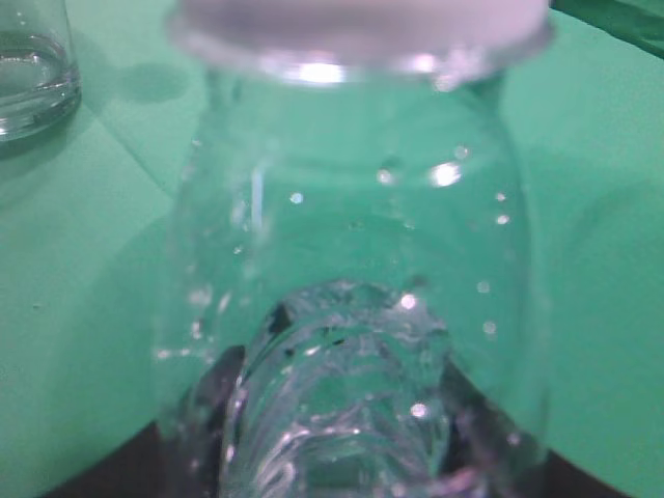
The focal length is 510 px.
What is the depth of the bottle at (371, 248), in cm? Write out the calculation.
Real size ≈ 17.3 cm
Edges: (170, 247), (530, 250)
Size in the image = √((530 - 170)² + (250 - 247)²) = 360 px
Depth = focal length · real size / size in the image = 510 · 17.3 / 360 = 24.5 cm
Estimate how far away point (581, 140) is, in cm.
31.4
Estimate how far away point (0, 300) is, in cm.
21.3
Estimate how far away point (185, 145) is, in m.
0.29
